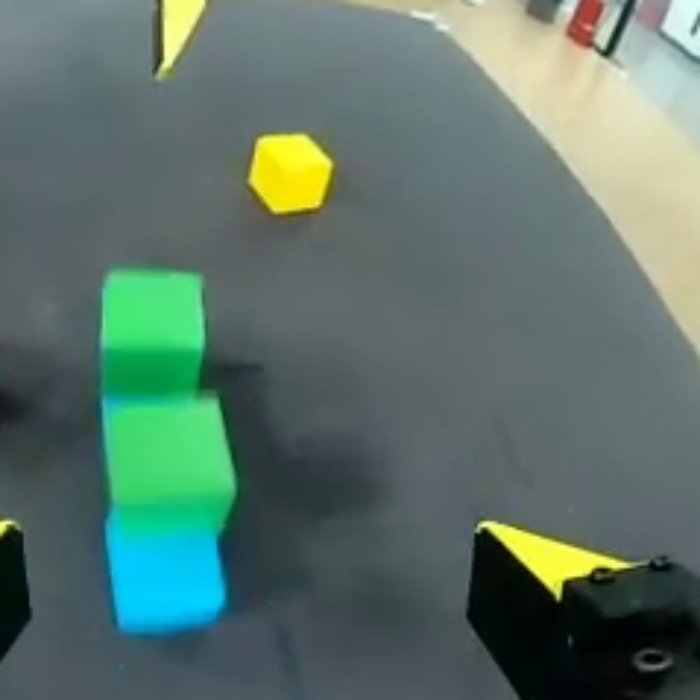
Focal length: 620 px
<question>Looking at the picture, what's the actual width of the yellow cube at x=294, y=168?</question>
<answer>The yellow cube at x=294, y=168 has a width of 4.4 cm.</answer>
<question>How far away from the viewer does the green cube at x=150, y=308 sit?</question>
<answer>From the viewpoint of this photo, the green cube at x=150, y=308 is 18.5 cm away.</answer>
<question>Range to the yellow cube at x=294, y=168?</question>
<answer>The estimated depth of the yellow cube at x=294, y=168 from the camera is 31.0 cm.</answer>
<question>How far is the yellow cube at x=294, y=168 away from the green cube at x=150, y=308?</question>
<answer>A string stretched from the yellow cube at x=294, y=168 to the green cube at x=150, y=308 would measure 15.3 cm.</answer>
